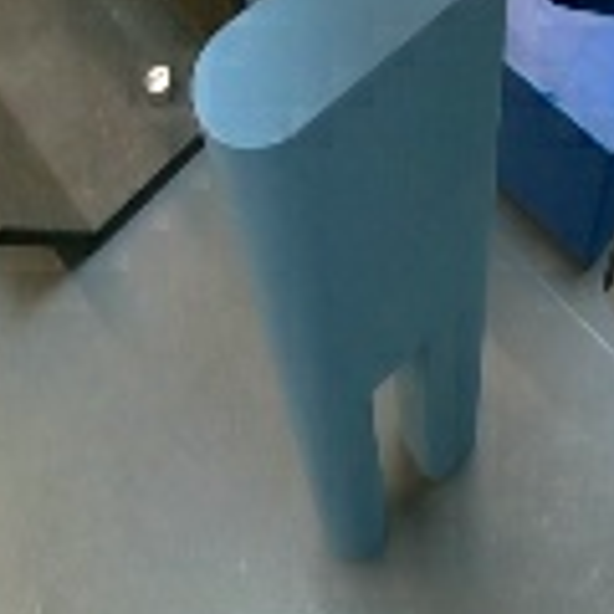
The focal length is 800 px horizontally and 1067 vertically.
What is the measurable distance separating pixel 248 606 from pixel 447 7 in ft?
0.533

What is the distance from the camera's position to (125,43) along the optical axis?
32.2 centimetres

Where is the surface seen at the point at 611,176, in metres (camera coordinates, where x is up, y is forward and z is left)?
(0.029, 0.231, -0.091)

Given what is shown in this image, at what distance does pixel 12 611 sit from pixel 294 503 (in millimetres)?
85

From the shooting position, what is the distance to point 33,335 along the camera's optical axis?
28.5cm

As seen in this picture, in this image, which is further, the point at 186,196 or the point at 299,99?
the point at 186,196

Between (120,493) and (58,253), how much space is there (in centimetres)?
7.5

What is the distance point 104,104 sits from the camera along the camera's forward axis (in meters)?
0.311

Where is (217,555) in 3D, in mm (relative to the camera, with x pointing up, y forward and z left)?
(-55, 248, 26)

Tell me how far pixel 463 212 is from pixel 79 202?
178mm

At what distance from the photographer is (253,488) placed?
254mm

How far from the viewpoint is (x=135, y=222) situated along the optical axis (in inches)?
11.72

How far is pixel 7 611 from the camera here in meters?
0.250

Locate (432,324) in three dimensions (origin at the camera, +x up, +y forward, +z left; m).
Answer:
(-0.003, 0.178, -0.028)

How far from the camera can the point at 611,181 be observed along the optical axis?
0.234 m

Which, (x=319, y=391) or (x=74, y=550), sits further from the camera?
(x=74, y=550)

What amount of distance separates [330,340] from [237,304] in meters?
0.130

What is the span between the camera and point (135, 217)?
0.978 feet

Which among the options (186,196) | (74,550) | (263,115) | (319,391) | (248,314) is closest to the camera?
(263,115)

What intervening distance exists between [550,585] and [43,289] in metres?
0.185

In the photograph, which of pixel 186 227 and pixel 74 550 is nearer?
pixel 74 550

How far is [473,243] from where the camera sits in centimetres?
16.8

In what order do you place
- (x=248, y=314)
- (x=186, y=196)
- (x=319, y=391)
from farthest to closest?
(x=186, y=196)
(x=248, y=314)
(x=319, y=391)
